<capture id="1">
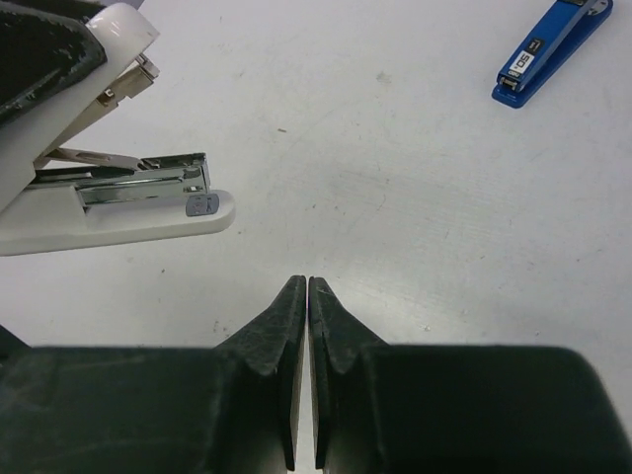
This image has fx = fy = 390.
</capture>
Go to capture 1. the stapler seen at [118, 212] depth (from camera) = 16.8 centimetres
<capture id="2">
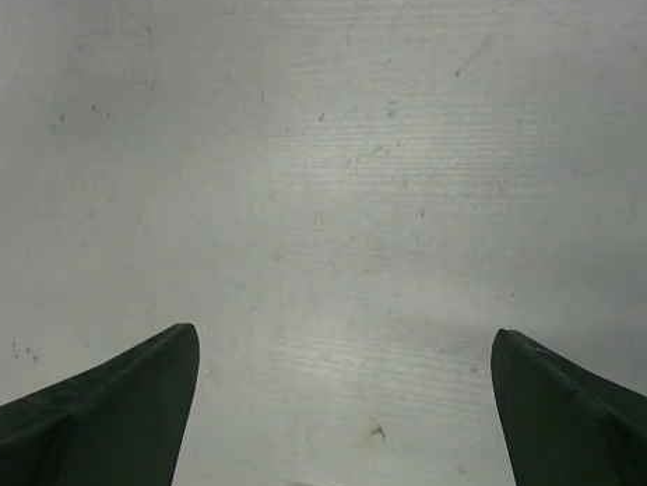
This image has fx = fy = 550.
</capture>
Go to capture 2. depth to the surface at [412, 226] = 27.1 centimetres
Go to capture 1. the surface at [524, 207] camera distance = 33.4 centimetres
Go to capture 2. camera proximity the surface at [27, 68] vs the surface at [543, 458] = the surface at [543, 458]
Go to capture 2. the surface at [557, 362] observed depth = 11.0 centimetres
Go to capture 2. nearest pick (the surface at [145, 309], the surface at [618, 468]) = the surface at [618, 468]
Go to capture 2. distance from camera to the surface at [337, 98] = 28.1 centimetres
